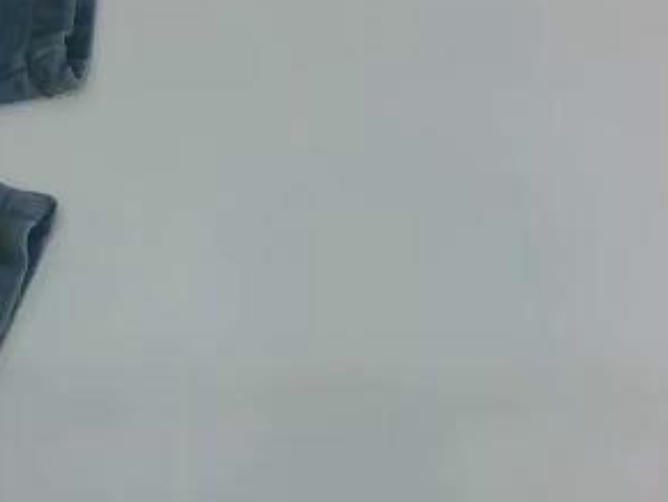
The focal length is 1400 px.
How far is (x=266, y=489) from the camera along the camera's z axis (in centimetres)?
43.9

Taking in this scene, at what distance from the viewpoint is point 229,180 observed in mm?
510

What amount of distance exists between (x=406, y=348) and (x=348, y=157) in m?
0.084

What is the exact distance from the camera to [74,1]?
0.552m

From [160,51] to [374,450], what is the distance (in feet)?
0.619

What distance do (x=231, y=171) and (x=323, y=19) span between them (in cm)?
8.1

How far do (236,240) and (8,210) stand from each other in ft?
0.278

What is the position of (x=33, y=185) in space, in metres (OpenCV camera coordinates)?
(-0.110, -0.024, 0.509)

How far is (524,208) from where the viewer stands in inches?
19.82

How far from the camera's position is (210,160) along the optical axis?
1.690 ft

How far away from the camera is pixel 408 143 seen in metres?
0.520

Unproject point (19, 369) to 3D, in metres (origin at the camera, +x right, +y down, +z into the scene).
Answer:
(-0.105, 0.040, 0.463)

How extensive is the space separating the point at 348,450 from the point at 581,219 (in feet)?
0.400

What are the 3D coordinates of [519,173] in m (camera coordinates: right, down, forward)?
(0.066, -0.027, 0.512)

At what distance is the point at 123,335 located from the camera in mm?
471

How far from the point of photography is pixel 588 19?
556 mm

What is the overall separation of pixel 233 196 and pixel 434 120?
0.080 metres

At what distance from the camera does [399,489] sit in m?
0.440
